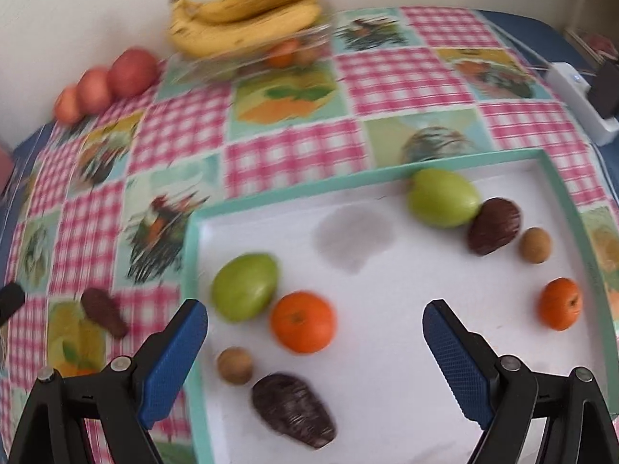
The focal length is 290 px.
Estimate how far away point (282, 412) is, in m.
0.136
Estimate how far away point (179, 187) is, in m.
0.253
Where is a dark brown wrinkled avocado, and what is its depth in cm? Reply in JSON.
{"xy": [496, 225], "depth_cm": 16.6}
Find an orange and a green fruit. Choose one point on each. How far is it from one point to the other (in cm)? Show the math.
Orange: pixel (302, 320), depth ≈ 15.6 cm
Green fruit: pixel (243, 288), depth ≈ 17.0 cm
Gap in the image plane ≈ 3.9 cm
Depth gap = 17.0 - 15.6 = 1.4 cm
Straight-line distance = sqrt(gap in the image plane^2 + depth gap^2) = sqrt(3.9^2 + 1.4^2) = 4.1 cm
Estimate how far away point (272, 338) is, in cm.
18.4
